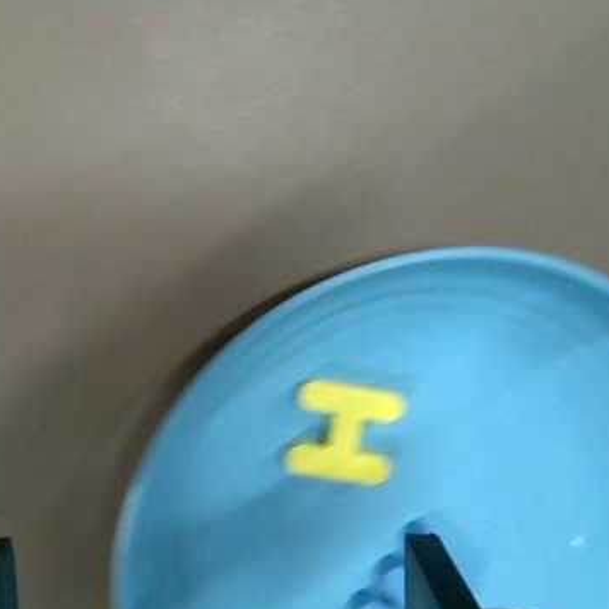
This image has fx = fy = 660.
To line the gripper up with the blue plate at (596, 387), it needs to move 4.8 inches to the right.
From the lens, the blue plate is about 8.4 inches away.
To aim directly at the blue plate, the end effector must shift, in its own camera frame, up.
